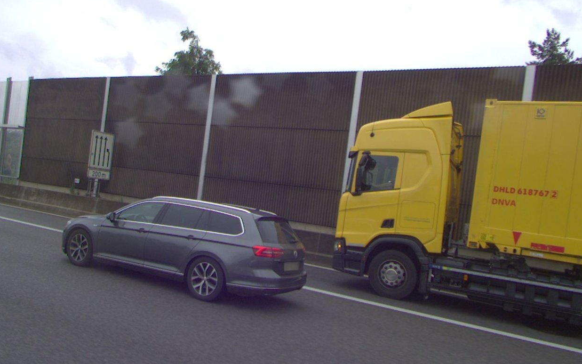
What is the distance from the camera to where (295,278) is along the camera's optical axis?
20.4 ft

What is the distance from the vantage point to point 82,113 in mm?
21742

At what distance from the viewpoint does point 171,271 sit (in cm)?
708

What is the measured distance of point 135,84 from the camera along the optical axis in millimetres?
20410

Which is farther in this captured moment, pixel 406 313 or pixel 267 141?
pixel 267 141

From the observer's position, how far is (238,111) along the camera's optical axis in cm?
1813

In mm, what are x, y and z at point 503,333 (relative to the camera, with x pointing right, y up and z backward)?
(3538, -2458, -8139)

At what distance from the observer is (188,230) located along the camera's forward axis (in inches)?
276

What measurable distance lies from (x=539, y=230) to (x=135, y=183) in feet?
52.1

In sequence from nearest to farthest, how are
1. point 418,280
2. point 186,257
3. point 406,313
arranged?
point 186,257 → point 406,313 → point 418,280

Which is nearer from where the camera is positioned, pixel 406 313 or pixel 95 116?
pixel 406 313

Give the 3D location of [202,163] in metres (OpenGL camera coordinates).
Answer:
(-3.60, 0.74, -18.68)

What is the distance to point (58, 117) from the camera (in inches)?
884

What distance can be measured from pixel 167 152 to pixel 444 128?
12.7 m

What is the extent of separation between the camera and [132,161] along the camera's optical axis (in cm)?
2018

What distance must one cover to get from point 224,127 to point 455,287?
11.5 m

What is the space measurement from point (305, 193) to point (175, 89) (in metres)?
7.39

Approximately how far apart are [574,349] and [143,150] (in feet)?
55.5

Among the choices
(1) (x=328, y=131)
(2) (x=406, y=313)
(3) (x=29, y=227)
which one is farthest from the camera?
(1) (x=328, y=131)

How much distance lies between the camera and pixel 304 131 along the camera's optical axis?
55.6 feet

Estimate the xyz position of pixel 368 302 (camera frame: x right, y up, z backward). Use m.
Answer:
(1.44, -2.18, -8.89)

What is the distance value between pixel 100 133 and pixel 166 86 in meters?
3.59

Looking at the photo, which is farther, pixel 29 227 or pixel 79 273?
pixel 29 227
